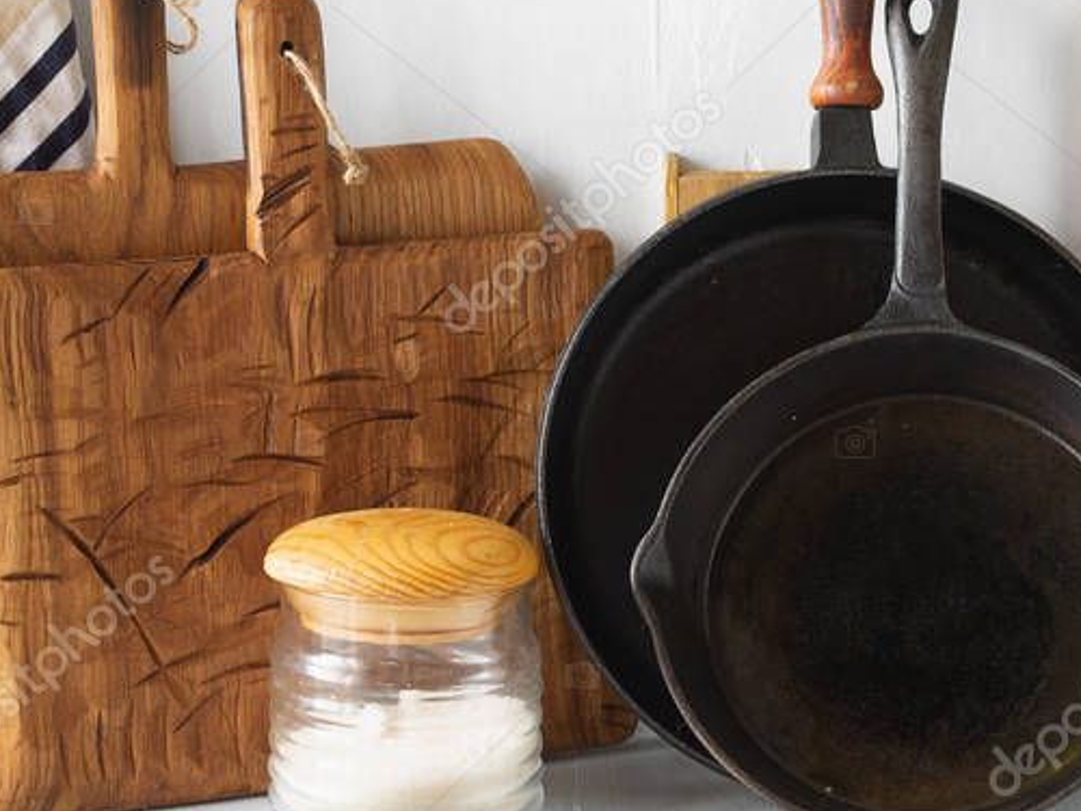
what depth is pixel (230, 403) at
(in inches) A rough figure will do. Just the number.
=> 51
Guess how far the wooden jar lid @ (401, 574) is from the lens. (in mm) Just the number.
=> 1226
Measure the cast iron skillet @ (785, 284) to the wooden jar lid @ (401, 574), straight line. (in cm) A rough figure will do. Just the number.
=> 23
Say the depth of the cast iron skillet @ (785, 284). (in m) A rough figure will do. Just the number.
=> 1.33
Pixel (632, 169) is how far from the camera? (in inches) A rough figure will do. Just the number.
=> 55
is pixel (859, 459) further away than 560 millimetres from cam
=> yes
